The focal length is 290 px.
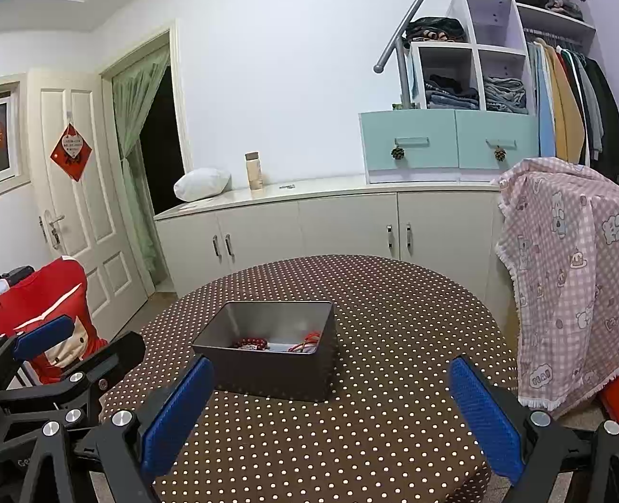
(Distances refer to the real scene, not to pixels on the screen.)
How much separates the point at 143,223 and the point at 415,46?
2348 millimetres

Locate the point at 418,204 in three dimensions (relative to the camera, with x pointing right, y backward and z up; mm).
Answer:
(391, -1008, 174)

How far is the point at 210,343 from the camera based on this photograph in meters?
0.320

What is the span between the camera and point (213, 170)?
155.0 cm

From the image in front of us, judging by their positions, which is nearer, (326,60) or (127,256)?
(326,60)

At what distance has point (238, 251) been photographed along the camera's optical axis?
1.268 metres

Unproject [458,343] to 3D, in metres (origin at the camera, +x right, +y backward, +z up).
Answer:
(0.178, -0.308, -0.108)

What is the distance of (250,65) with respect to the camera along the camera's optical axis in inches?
54.42

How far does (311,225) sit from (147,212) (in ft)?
6.232

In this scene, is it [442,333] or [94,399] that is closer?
[94,399]

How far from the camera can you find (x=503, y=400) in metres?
0.067

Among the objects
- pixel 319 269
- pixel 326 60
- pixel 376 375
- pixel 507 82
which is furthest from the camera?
pixel 326 60

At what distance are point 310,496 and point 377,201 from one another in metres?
0.983

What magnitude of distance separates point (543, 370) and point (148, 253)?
107.18 inches

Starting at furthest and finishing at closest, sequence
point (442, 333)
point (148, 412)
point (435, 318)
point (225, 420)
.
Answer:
point (435, 318) > point (442, 333) > point (225, 420) > point (148, 412)

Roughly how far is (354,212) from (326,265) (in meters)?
0.538

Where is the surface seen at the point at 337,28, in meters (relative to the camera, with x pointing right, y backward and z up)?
(0.119, -1.191, 1.152)

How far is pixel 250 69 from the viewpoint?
1.393m

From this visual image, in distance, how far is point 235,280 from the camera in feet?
1.950

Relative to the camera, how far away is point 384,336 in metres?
0.353

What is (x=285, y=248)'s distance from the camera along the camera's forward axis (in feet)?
3.959

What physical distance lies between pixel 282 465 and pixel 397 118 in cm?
110.8

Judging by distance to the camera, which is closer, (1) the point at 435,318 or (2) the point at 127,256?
(1) the point at 435,318
